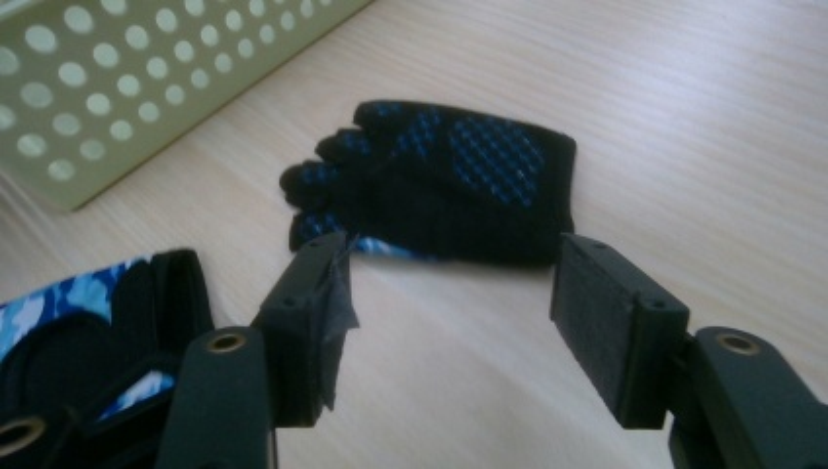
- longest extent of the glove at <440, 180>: 4.8 inches
